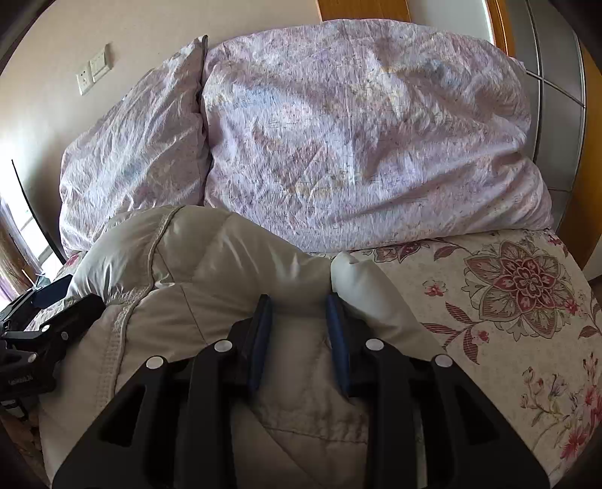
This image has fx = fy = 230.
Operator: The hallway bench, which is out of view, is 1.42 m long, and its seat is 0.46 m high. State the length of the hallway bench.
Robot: The hallway bench is 1.42 m long.
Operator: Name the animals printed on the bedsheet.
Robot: No animals; it has a floral pattern.
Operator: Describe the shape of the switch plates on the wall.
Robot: The switch plates are rectangular.
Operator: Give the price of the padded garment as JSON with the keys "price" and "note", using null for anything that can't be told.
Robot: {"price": null, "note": "The price can't be told from the photo."}
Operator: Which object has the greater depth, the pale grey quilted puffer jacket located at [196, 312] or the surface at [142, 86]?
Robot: That's the surface at [142, 86].
